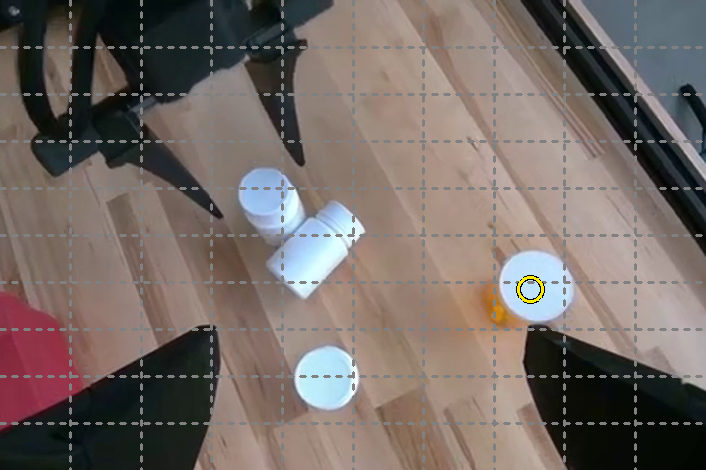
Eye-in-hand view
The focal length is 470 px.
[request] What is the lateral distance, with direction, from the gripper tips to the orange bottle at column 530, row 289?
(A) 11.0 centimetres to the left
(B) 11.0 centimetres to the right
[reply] (B)
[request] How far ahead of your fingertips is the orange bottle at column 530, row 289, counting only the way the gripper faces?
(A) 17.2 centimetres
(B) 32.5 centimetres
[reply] (A)
